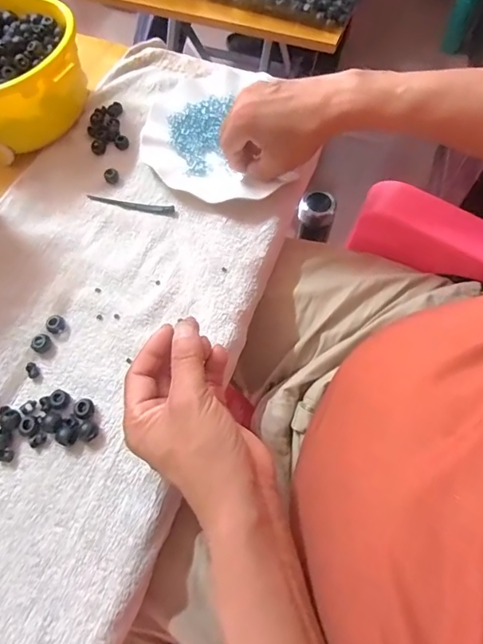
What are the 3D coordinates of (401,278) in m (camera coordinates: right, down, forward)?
(0.161, -0.048, 0.464)

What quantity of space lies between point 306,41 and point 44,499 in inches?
23.50

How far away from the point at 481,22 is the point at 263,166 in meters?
1.28

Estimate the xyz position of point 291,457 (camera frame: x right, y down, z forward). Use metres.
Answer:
(0.042, 0.111, 0.419)

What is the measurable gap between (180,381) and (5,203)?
30.4 cm

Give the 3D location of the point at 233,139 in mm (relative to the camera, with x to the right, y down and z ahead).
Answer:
(-7, -171, 399)

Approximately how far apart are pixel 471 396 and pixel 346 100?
0.25 m

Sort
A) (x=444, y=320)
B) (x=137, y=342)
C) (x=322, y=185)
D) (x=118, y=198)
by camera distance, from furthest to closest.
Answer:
1. (x=322, y=185)
2. (x=118, y=198)
3. (x=137, y=342)
4. (x=444, y=320)

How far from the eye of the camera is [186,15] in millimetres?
589

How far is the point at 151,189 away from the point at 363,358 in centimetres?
27.5

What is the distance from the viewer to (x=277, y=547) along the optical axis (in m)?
0.29

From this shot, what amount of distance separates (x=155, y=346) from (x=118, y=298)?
0.320ft

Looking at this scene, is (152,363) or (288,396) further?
(288,396)

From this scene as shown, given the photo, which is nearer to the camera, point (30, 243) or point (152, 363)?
point (152, 363)

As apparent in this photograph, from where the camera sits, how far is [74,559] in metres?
0.35

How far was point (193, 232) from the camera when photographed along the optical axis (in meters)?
0.44

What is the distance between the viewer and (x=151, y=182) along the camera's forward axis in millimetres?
463

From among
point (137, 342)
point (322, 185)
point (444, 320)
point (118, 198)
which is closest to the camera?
point (444, 320)

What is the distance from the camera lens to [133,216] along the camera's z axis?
0.45m

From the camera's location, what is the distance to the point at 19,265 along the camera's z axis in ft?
1.40

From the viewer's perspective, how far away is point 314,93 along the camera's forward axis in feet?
1.22

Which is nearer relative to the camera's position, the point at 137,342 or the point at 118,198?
the point at 137,342

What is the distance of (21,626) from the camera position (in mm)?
334
